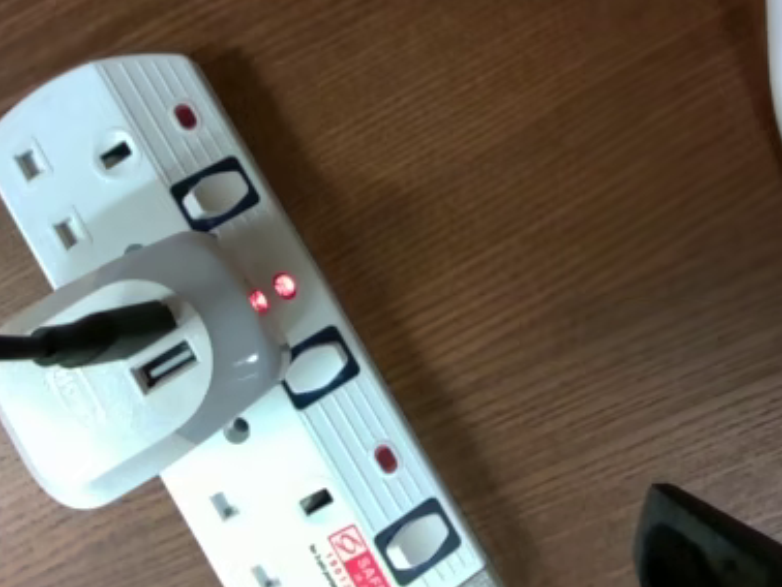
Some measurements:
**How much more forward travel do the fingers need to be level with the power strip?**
6.5 centimetres

